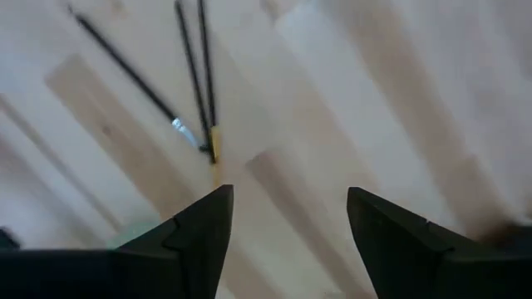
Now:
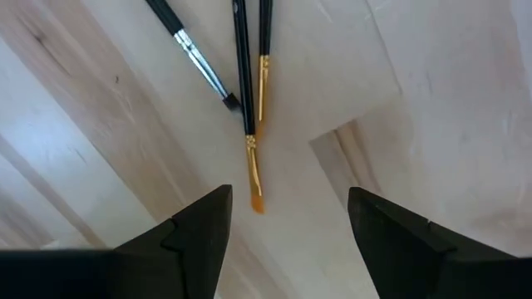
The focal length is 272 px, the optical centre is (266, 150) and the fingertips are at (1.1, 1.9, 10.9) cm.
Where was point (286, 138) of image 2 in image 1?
[232, 163]
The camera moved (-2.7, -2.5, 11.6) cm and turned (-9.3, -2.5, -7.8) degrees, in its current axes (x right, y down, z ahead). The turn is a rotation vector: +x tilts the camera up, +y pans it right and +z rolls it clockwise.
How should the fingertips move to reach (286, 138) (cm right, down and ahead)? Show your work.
In image 1: (232, 163)
Lens distortion: small
Without the rotation = (232, 163) rotated by (9.3, 2.5, 7.8) degrees = (245, 115)
Parallax in x = 245 - 286 = -41 px
Pixels from centre = 245 - 266 = -21 px
Depth = (focal length * move right - pixels from centre * move ahead) / parallax = (272 * (-2.7) - (-21) * 11.6) / (-41) = (-734.4 - (-243.6)) / (-41) = -490.8 / (-41) = 12.0 cm
Right of the camera = (x - centre x) * depth / focal length = (286 - 266) * 12.0 / 272 = 0.9 cm
Down from the camera = (y - centre y) * depth / focal length = (138 - 150) * 12.0 / 272 = -0.5 cm
From the fingertips = (right, down, depth) - fingertips = (0.9, -0.5, 12.0) - (1.1, 1.9, 10.9) = (-0.2, -2.4, 1.1) cm
If I closed now, would that point be between the fingertips? no
